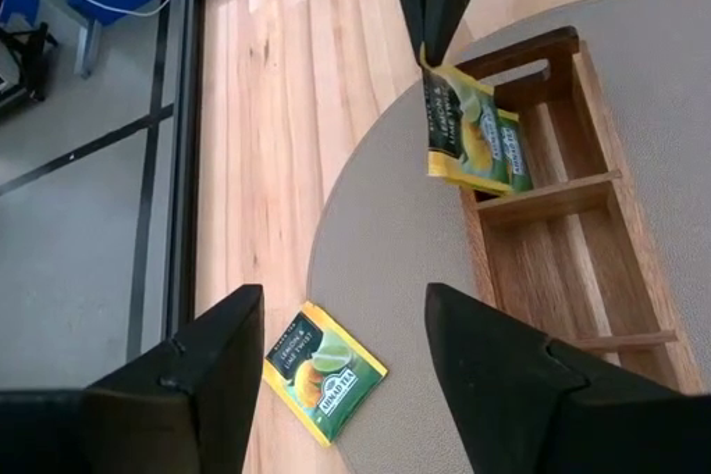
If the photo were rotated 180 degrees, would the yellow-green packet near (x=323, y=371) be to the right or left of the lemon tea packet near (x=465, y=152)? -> right
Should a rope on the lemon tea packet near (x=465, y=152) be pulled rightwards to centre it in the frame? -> no
